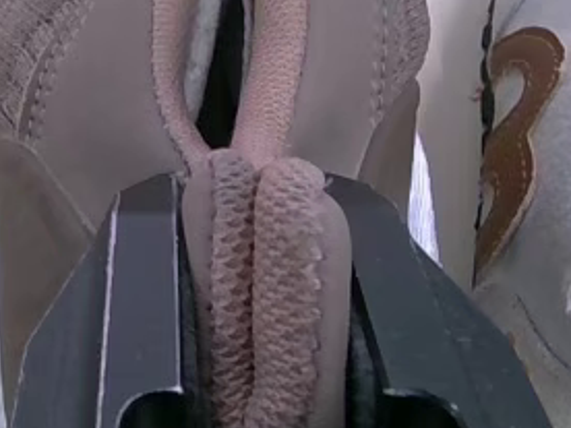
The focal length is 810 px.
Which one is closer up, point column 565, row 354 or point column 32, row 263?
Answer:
point column 32, row 263
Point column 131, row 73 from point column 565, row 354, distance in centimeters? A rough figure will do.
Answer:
8
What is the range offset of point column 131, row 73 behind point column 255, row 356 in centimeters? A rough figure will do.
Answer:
3
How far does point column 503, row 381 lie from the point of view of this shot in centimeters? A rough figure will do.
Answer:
7
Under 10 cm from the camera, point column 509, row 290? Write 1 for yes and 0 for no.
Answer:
0
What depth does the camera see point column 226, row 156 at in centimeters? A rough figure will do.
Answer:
8
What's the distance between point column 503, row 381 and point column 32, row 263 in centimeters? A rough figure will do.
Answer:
6
